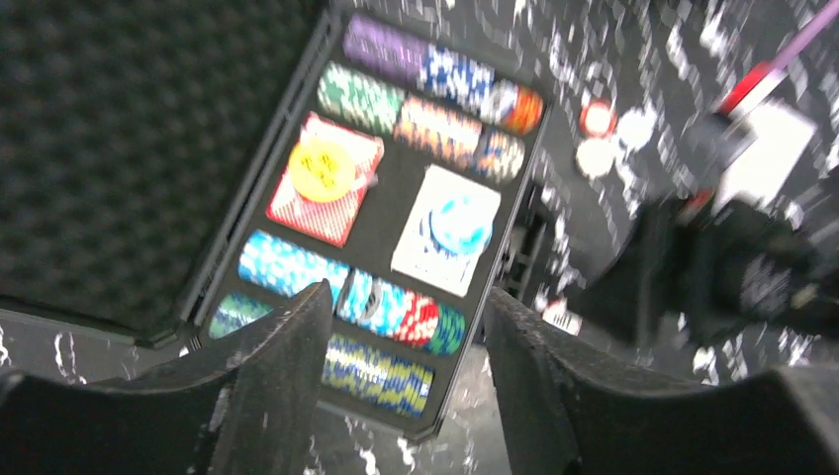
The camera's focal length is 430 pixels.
(1) To grasp the yellow disc at (322,165), what opening width is needed?
Solution: 0.051 meters.
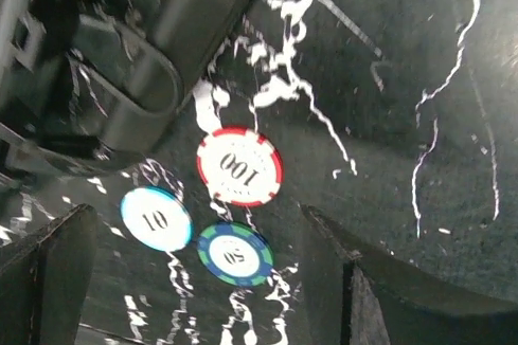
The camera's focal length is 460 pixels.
(2) To grasp the blue disc at (234,251), what opening width is needed?
Solution: 0.040 meters.
